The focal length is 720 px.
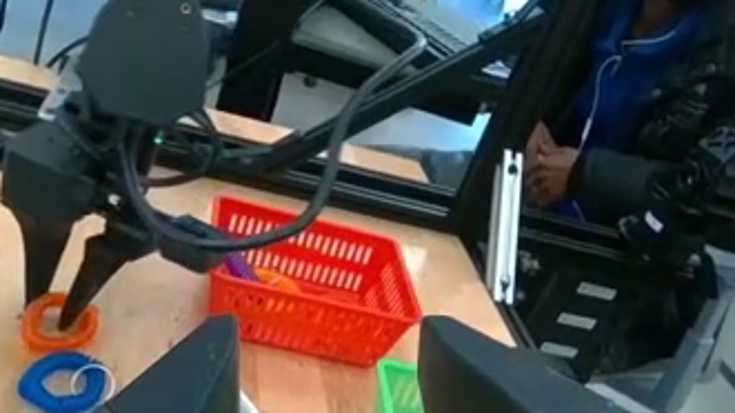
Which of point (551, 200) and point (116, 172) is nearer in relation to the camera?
point (116, 172)

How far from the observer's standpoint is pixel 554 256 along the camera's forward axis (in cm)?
80.0

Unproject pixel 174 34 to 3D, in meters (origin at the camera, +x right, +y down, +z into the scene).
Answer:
(-0.094, -0.083, 0.338)

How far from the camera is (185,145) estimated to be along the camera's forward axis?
681mm

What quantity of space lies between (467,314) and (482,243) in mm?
125

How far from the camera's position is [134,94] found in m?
0.34

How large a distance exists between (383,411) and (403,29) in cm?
77.9

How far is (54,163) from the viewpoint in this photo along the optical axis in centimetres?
35.1

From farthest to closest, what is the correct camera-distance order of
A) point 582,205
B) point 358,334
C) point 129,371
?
point 582,205 → point 358,334 → point 129,371

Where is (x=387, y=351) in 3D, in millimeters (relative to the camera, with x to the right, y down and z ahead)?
(13, 110, 547)

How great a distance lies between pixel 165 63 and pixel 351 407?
0.26 meters

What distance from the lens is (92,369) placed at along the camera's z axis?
1.356 feet

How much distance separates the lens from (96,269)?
0.41 m

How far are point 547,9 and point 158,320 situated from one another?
438mm

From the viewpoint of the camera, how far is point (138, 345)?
0.45 meters

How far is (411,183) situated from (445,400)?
70.1cm

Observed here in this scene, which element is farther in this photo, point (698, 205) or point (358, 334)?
point (698, 205)

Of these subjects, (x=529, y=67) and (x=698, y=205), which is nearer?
(x=529, y=67)

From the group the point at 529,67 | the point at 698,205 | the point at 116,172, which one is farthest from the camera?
the point at 698,205

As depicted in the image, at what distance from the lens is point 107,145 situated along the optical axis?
14.40 inches

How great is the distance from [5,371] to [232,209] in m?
0.21

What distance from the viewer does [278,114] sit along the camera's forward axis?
1106 mm

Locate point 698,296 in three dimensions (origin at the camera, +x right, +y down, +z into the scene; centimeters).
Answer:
(38.4, 10.7, 90.7)
